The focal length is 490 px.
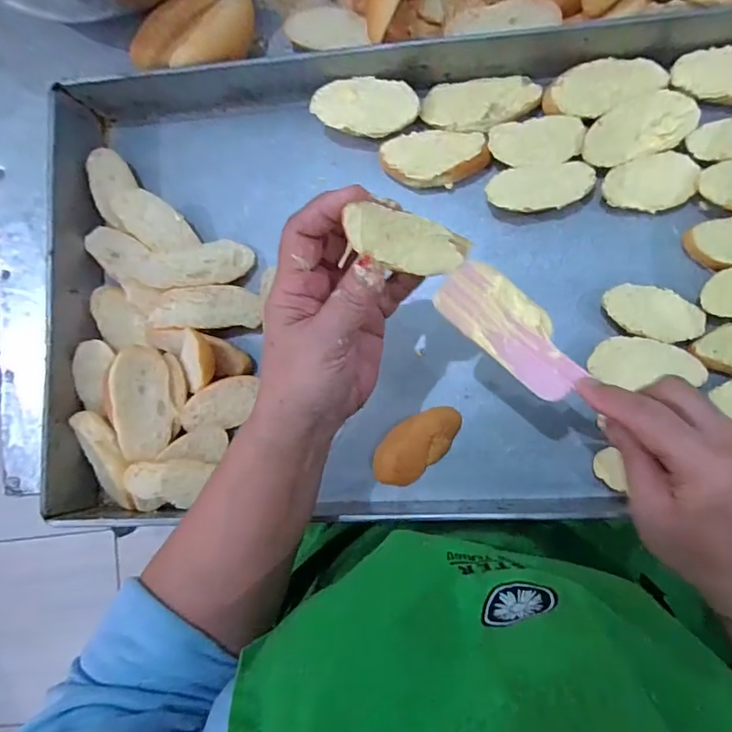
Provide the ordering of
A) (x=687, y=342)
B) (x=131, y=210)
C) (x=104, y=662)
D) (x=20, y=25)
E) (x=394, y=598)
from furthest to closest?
(x=20, y=25), (x=131, y=210), (x=687, y=342), (x=104, y=662), (x=394, y=598)

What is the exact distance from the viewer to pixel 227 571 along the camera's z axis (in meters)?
0.29

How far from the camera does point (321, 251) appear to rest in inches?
10.99

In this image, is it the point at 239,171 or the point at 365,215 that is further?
the point at 239,171

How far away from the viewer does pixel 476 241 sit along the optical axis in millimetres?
403

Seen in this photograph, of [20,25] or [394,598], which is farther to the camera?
[20,25]

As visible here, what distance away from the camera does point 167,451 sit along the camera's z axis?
431 millimetres

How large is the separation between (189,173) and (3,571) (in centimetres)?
137.9

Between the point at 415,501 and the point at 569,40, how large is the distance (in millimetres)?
380

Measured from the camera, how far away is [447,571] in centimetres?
25.8

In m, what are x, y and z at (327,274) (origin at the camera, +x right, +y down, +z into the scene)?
(-0.019, -0.052, 0.286)

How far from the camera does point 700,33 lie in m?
0.34

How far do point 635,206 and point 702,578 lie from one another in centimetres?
27.8

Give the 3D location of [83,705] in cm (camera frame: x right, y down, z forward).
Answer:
(-13.8, 17.1, 26.8)

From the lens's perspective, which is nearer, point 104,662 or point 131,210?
point 104,662

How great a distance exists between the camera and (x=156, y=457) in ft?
1.41

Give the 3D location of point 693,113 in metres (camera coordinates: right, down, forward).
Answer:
(0.253, -0.195, 0.347)

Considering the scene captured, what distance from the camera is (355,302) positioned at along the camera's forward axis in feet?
0.85

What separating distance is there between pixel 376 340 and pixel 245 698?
19.2cm

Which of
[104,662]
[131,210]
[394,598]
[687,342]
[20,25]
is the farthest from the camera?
[20,25]

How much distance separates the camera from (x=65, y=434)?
17.44 inches

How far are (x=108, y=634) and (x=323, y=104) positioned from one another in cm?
39.8

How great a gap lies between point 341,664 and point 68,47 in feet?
2.10
